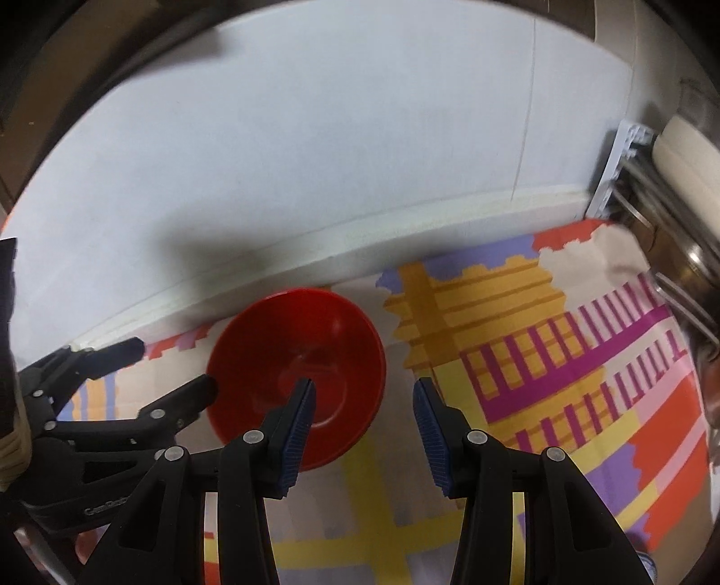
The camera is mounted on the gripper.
**I want to know how far the red bowl at (296, 360) is from the camera. In cm, please.**
about 21.3 centimetres

**Work out how far the spot at pixel (345, 175) is from the camera's viewpoint. In cm, please.**
about 19.3 centimetres

**State how much farther from the camera the spot at pixel (590, 203) is than the spot at pixel (563, 344). In cm, please.**
about 4.5 centimetres

**I want to know how far the spot at pixel (360, 319) is from the camera. In cm, please.**
about 17.4 centimetres

**the spot at pixel (293, 96) vs the spot at pixel (187, 206), which is further away**
the spot at pixel (187, 206)

**the depth at the spot at pixel (405, 512)? In cm, please.**
about 15.7 centimetres

**What's the 3D distance the spot at pixel (563, 344) to the red bowl at (296, 360)? In cm, please.**
about 23.4 centimetres

